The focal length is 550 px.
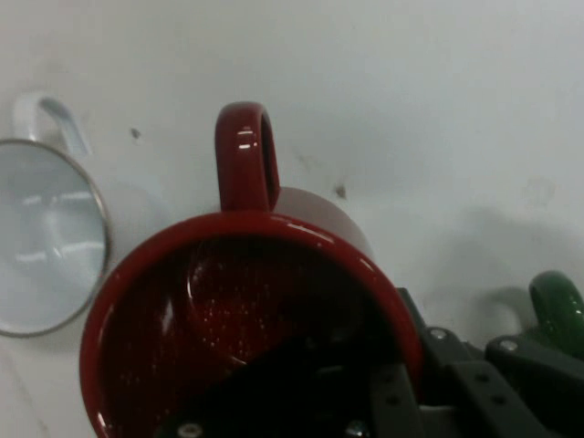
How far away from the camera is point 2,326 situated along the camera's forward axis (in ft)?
1.002

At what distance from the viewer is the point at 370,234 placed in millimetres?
284

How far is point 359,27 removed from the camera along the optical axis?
0.278m

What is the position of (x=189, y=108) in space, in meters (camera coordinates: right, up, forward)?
(-0.056, 0.059, 0.298)

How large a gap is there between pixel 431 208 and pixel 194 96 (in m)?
0.138

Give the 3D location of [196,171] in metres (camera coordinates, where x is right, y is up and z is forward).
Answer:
(-0.052, 0.026, 0.299)

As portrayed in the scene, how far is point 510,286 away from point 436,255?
0.038 metres

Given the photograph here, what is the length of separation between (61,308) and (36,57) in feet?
0.463

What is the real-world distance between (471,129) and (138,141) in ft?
0.575

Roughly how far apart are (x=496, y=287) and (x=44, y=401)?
26.3cm

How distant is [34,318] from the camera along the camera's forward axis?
308mm

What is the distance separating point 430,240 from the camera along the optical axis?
27.9cm

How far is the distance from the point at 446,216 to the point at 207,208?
126 millimetres

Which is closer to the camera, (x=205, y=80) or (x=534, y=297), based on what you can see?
(x=534, y=297)

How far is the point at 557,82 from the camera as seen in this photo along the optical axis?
0.263 meters

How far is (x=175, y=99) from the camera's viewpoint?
11.77 inches

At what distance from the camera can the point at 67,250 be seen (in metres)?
0.309

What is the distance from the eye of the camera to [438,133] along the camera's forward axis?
0.275 meters

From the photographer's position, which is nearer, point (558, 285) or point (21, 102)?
point (558, 285)

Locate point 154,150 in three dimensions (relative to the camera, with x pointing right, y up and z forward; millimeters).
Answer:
(-75, 37, 303)
